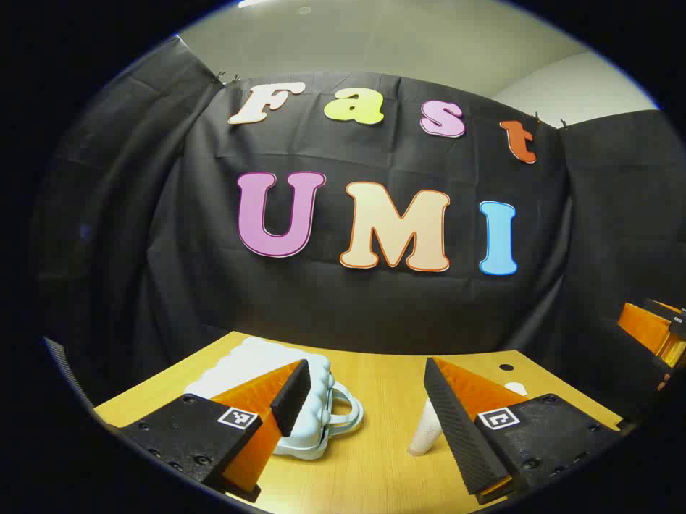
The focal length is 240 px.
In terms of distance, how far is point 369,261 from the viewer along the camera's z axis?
585 millimetres

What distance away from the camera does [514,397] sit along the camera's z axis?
64 millimetres

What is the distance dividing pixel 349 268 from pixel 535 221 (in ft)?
2.016

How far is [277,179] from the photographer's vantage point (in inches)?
23.79

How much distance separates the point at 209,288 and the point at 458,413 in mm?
741

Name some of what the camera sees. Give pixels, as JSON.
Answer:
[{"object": "light wooden tabletop", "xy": [369, 460]}, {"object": "white slender tube-like container", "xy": [425, 431]}]

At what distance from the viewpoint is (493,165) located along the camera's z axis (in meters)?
0.558

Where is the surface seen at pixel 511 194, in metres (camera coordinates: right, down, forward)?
(0.513, -0.227, 0.552)

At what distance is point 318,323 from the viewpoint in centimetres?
61.0

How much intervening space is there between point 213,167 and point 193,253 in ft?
1.042

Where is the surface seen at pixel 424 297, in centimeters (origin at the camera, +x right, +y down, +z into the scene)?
(21.3, 12.4, 57.7)

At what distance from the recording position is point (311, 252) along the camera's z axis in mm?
598

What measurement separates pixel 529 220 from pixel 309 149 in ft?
2.350

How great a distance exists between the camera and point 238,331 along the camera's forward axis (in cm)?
64.1

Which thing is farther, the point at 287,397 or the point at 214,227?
the point at 214,227

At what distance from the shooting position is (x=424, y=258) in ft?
1.874

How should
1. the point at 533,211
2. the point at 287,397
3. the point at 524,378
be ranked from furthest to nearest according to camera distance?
the point at 533,211, the point at 524,378, the point at 287,397

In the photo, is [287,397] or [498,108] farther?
[498,108]
